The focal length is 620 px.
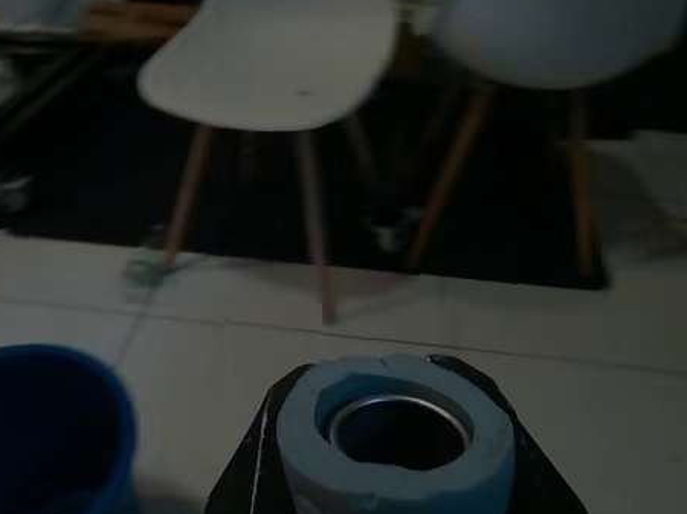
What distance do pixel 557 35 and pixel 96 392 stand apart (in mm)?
863

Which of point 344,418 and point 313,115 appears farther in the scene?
point 313,115

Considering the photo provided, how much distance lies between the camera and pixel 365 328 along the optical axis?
1.16 meters

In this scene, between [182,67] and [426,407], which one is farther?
[182,67]

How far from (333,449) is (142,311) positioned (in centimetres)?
116.8

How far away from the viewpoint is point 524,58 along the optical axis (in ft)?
3.39

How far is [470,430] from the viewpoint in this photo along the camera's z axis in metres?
0.07

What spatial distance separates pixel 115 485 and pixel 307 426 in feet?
2.08

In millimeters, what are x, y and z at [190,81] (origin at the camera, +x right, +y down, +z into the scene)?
(-255, -289, 1027)

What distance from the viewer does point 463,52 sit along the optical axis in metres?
1.06

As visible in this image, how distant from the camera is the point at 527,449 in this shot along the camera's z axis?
0.08m

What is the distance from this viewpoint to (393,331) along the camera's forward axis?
1.15 meters

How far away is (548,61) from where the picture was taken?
1.03 metres

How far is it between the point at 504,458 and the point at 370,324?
110.6 centimetres

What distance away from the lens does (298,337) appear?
1.13 m

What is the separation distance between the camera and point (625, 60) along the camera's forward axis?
1.05 m

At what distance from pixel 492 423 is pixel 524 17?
1.04 meters

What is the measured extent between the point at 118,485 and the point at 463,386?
0.63m

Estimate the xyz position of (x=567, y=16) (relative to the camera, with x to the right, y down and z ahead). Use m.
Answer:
(0.345, -0.373, 0.985)

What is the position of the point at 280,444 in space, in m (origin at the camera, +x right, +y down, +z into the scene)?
(-0.007, 0.020, 0.064)

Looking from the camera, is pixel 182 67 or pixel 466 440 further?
pixel 182 67
